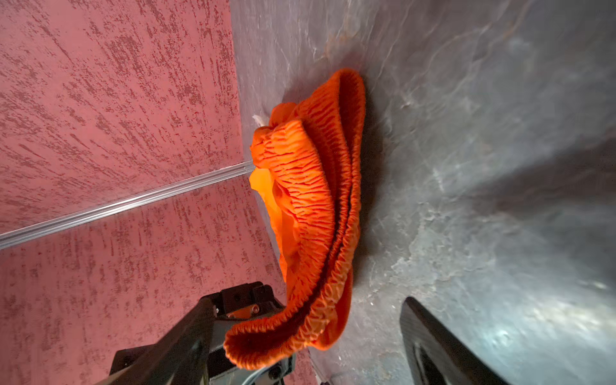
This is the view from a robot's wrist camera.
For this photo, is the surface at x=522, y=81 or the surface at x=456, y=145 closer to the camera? the surface at x=522, y=81
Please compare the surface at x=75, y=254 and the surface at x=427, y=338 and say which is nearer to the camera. the surface at x=427, y=338
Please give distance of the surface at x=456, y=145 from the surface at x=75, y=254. approx. 110.1 centimetres
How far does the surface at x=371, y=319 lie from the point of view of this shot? approx. 22.8 centimetres
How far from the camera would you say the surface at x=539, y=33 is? approx. 6.5 centimetres
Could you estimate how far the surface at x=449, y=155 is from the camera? approx. 10.1 centimetres
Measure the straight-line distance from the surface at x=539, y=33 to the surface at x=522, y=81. approx. 1.2 centimetres
